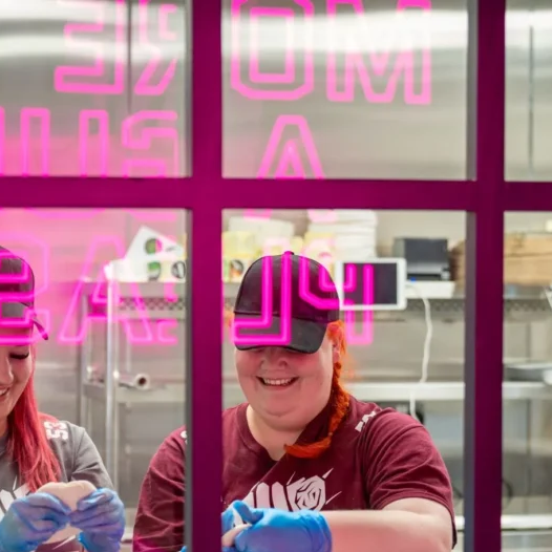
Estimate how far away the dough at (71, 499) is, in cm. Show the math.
Edges: (57, 482), (57, 541)
True size ≈ 14.4 cm
Size in the image = 541 − 482 = 59 px
Focal length ≈ 1030 px
Distance from the camera = focal length × true size ÷ size in the image = 1030 × 14.4 ÷ 59 = 251.4 cm
